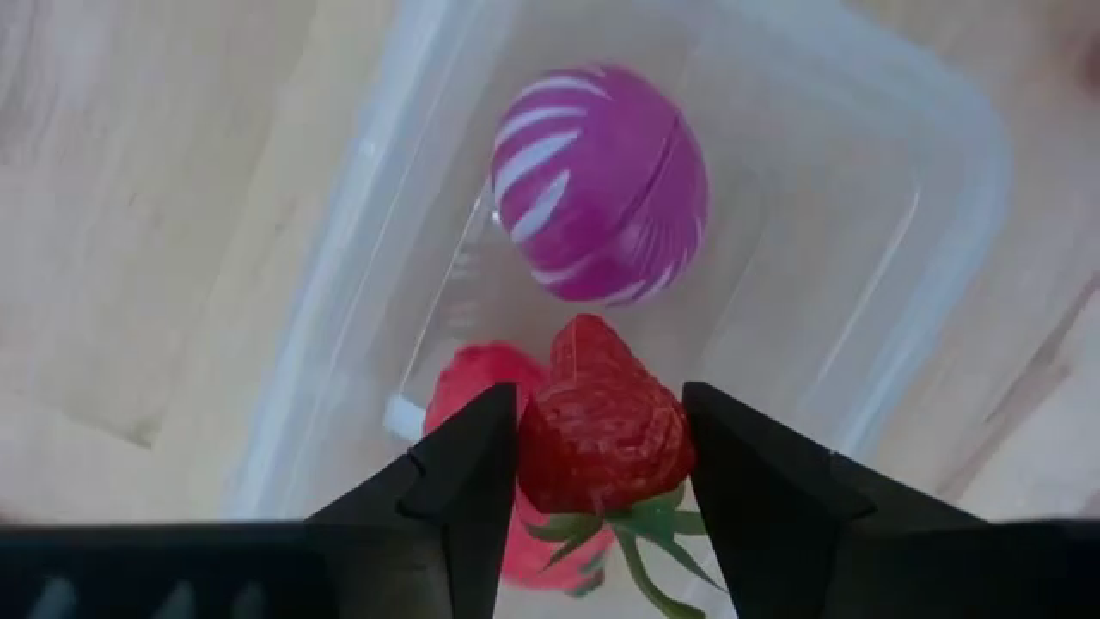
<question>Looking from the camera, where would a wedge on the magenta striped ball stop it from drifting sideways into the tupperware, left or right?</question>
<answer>Right</answer>
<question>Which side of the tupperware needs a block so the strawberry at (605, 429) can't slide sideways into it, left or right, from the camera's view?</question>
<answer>Left</answer>
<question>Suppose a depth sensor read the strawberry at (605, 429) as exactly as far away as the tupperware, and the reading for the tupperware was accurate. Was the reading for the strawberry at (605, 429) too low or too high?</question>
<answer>Too high</answer>
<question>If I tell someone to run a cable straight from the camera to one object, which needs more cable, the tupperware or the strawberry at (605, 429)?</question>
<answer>The tupperware</answer>
